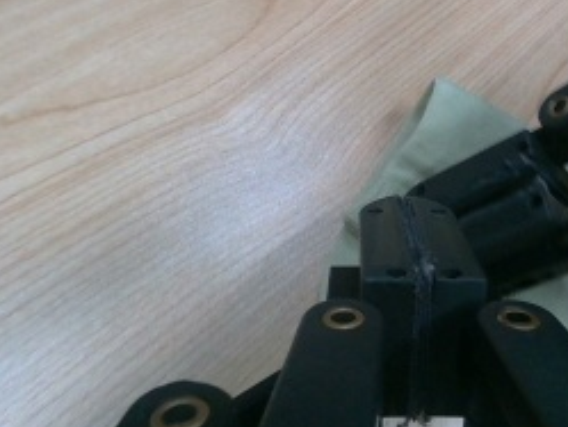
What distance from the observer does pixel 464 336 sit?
71 millimetres

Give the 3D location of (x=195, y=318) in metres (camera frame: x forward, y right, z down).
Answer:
(0.122, -0.021, 0.025)

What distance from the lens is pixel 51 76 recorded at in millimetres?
154

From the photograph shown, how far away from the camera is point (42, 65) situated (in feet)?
0.512

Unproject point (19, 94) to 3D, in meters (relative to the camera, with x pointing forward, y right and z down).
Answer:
(0.150, -0.073, -0.033)

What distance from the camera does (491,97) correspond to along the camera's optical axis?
0.174 metres

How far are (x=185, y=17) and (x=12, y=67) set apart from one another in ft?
0.177

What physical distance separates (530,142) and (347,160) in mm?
66

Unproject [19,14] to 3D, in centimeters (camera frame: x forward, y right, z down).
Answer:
(16.5, -8.0, -6.1)

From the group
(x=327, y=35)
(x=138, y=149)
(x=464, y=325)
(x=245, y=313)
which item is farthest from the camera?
(x=327, y=35)

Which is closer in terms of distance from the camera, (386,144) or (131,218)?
(131,218)

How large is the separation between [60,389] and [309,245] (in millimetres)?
65

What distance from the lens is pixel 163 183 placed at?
5.52 inches

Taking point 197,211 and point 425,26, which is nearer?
point 197,211

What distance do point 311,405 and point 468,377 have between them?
0.100 ft

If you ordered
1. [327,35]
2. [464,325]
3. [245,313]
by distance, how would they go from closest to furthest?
1. [464,325]
2. [245,313]
3. [327,35]

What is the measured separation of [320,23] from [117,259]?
0.110m

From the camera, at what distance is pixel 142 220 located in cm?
13.4

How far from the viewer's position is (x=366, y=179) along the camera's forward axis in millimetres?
148

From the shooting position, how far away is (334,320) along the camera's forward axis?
70 mm

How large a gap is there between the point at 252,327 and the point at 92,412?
38 mm

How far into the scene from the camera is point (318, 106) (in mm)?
161
